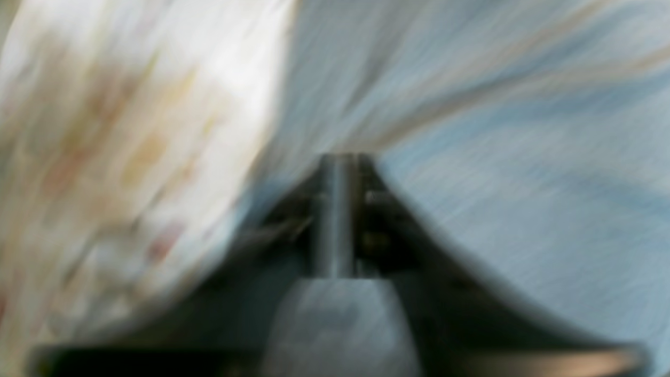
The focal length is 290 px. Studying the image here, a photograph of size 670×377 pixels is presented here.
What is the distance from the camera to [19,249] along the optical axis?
0.539 ft

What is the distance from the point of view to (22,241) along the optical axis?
0.164 metres

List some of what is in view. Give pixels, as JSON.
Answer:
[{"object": "t-shirt", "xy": [502, 128]}]

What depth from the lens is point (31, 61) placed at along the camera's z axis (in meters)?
0.165

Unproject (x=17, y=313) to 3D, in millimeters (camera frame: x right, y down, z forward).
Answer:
(-180, 71, 164)

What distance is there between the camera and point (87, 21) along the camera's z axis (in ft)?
0.555

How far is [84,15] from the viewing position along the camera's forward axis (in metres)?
0.169

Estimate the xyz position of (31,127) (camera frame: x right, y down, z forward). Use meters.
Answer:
(-0.169, -0.034, 0.163)

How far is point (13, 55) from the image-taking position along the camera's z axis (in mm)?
164

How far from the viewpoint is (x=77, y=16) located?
0.169 m

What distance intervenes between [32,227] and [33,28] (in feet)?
0.371

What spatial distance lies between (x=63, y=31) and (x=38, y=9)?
0.019 meters

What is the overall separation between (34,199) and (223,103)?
118mm

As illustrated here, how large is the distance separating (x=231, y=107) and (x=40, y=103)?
0.106 meters

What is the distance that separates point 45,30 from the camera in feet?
0.545
